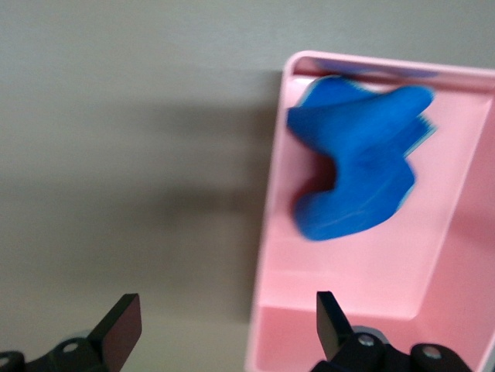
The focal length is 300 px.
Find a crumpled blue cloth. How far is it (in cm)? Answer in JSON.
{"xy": [356, 171], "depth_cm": 28.2}
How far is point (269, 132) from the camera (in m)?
0.34
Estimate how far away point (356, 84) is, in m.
0.32
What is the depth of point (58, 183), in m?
0.36
